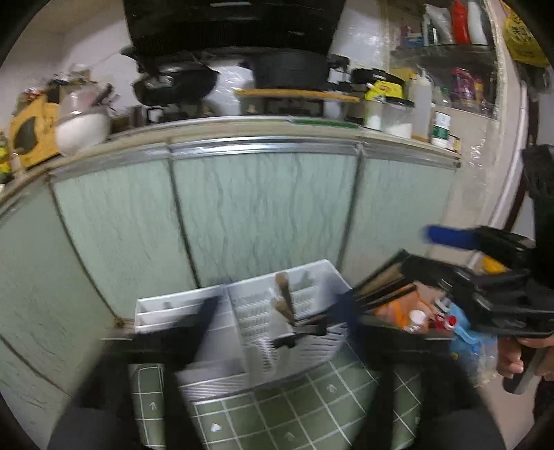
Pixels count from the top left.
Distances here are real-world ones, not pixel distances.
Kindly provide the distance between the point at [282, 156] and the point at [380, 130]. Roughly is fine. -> 36 cm
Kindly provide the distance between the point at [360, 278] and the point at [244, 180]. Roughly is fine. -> 52 cm
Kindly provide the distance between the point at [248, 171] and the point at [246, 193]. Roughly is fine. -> 6 cm
